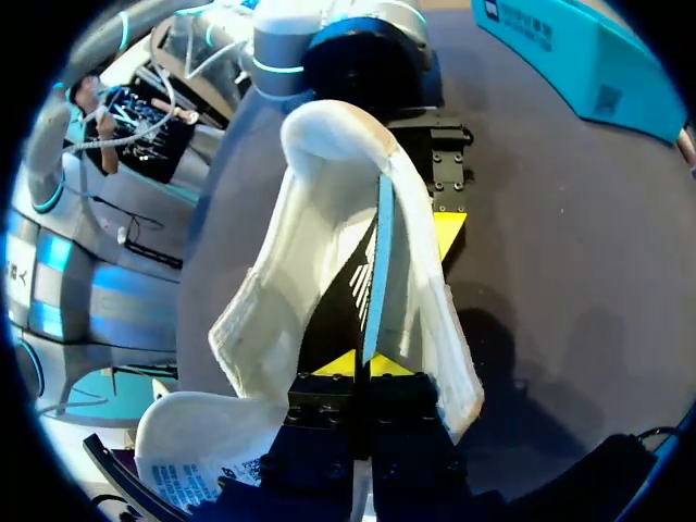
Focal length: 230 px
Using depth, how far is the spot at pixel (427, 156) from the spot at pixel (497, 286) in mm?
roughly 105 millimetres
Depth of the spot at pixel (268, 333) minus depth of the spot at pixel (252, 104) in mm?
roughly -298 millimetres
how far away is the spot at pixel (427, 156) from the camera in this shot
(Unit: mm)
roughly 144 millimetres
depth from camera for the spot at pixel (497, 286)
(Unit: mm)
roughly 144 millimetres
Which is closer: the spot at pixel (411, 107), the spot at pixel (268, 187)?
the spot at pixel (411, 107)
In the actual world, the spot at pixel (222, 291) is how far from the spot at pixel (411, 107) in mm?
roughly 291 millimetres
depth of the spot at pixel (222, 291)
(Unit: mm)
roughly 258 millimetres
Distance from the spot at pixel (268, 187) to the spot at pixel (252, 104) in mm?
roughly 360 millimetres
